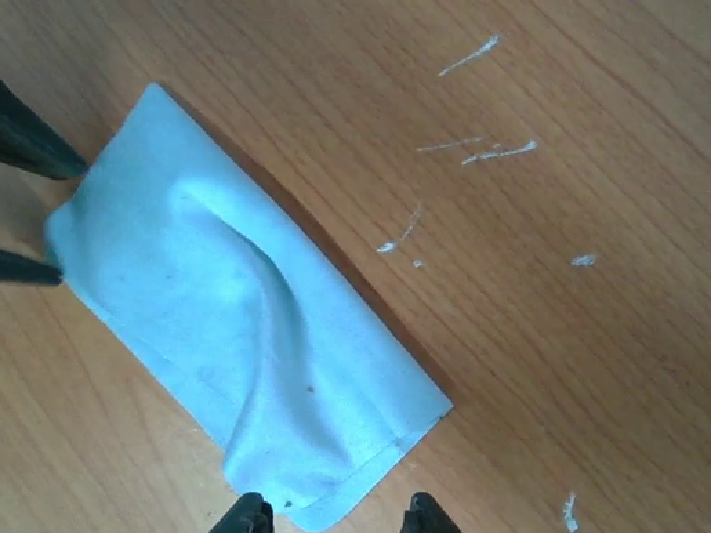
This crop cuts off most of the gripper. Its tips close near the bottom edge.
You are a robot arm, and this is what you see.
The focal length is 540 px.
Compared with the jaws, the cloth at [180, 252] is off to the left.
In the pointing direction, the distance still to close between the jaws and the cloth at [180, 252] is 9.3 cm.
